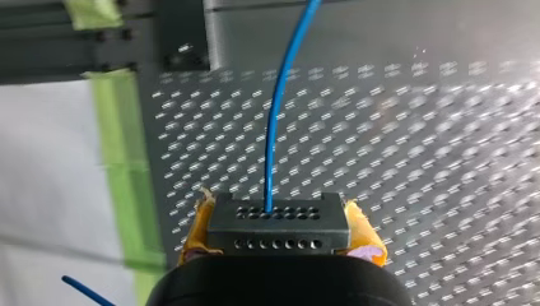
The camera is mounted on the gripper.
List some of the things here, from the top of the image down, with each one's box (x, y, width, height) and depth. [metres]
black metal bracket: [94, 18, 65, 53]; 0.355 m
green tape: [85, 70, 81, 235]; 0.374 m
black metal bracket: [206, 193, 144, 62]; 0.109 m

